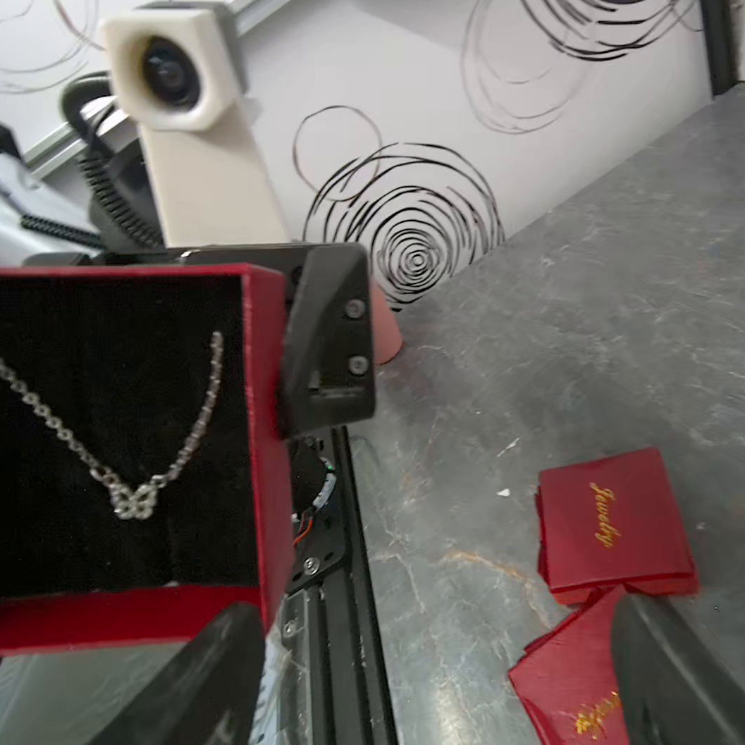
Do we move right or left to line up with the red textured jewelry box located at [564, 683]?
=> right
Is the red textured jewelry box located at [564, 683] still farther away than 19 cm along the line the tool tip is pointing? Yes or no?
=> no
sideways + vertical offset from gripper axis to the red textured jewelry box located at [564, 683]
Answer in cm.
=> right 6.9 cm / down 18.0 cm
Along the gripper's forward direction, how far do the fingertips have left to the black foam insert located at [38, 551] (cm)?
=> around 2.0 cm
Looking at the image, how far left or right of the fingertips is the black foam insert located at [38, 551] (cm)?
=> left 9.9 cm
